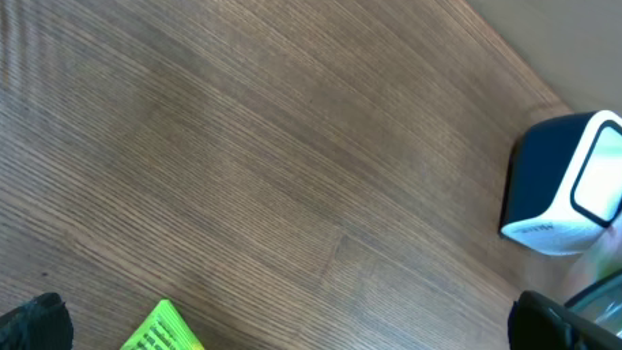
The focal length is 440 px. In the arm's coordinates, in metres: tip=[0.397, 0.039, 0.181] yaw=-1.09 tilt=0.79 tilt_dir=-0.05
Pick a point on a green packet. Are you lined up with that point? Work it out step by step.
Green packet: at (162, 347)
Spot straight below the gripper: (139, 273)
Gap right in the image ≈ 0.009 m
Gap up in the image ≈ -0.037 m
Image right, in the arm's axes = (cos(yaw), sin(yaw)) = (cos(-1.09), sin(-1.09)) = (0.462, -0.887)
Image up, in the arm's axes = (-sin(yaw), cos(yaw)) = (0.887, 0.462)
Move = gap right × image right + gap up × image up = 0.009 × (0.462, -0.887) + (-0.037) × (0.887, 0.462) = (-0.029, -0.025) m
New position = tip + move = (0.397, 0.039) + (-0.029, -0.025) = (0.368, 0.014) m
Distance to move = √((-0.029)² + (-0.025)²) = 0.038 m
Lined up (within 0.02 m)? 0.038 ≥ 0.02, so no
